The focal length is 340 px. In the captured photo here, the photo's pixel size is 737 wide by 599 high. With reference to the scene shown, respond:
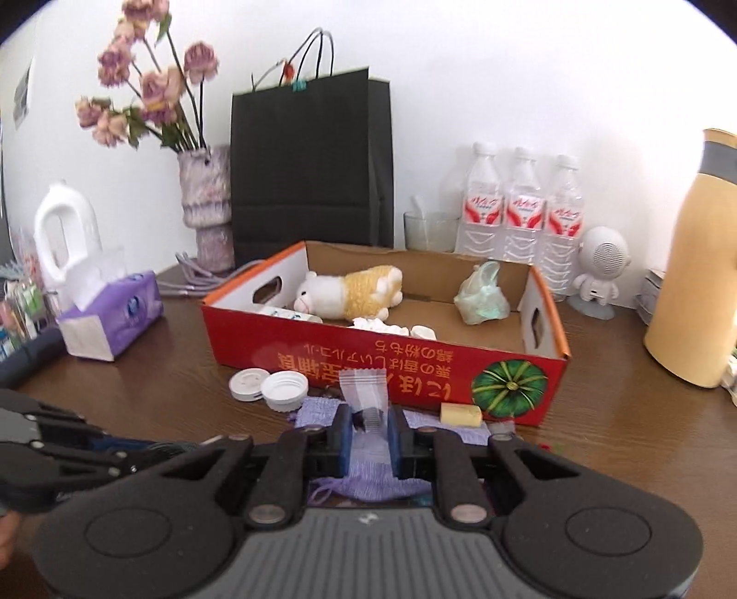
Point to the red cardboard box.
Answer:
(369,364)

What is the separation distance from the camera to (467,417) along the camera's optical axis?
0.785 feet

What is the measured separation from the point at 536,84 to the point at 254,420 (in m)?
0.568

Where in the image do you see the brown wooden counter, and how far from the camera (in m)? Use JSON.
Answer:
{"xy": [622, 443], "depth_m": 0.223}

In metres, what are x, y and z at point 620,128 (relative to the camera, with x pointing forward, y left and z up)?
(0.346, -0.382, 0.309)

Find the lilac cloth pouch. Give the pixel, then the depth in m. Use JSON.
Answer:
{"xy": [369, 479], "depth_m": 0.200}

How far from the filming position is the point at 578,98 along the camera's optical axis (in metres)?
0.351

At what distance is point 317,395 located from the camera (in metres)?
0.291

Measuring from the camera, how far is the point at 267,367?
310mm

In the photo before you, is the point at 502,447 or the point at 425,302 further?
the point at 425,302

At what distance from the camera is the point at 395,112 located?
0.458 metres

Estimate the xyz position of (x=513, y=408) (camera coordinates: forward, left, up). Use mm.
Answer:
(248, -113, -60)

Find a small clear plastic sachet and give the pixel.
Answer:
(364, 392)

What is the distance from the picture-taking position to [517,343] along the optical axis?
364mm

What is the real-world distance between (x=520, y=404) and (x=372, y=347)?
0.125 m

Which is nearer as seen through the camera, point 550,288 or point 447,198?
point 550,288

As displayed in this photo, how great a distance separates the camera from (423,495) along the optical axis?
7.38 inches

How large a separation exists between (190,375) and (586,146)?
1.997ft

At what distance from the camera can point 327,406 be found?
0.798 ft

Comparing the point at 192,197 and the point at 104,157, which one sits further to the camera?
the point at 104,157

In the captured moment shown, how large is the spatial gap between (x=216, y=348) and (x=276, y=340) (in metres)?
0.082
